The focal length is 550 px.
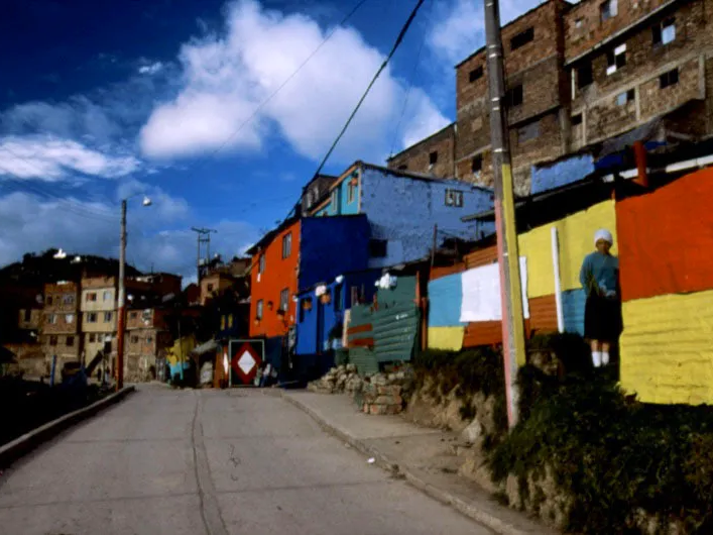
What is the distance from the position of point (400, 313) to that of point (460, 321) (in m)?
2.81

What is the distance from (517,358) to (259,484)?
3.62 metres

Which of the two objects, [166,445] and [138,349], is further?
[138,349]

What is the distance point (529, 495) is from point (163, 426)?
8.94m

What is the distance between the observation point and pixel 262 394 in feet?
64.8

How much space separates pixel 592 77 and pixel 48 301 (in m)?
74.2

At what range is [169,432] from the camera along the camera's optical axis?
11.1 m

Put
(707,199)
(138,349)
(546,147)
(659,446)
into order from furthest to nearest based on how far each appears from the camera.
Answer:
(138,349) → (546,147) → (707,199) → (659,446)

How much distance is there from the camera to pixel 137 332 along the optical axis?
64.5 metres

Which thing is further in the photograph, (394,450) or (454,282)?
(454,282)

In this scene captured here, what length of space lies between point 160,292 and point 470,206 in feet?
183

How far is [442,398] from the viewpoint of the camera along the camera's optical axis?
10699mm

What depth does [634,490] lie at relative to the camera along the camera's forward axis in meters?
4.23

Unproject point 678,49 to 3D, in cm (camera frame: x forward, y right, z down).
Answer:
(3097, 1764, -1193)

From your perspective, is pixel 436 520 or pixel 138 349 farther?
pixel 138 349

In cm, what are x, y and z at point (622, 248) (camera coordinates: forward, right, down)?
(636, 301, -21)

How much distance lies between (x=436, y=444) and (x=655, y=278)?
443 cm

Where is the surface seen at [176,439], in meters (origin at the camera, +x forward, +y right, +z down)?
(10.25, -3.35, 3.20)

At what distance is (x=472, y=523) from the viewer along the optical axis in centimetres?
554

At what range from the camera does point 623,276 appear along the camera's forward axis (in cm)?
630

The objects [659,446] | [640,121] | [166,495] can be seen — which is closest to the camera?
[659,446]

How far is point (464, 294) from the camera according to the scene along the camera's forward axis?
440 inches

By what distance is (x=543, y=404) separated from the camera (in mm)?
6198
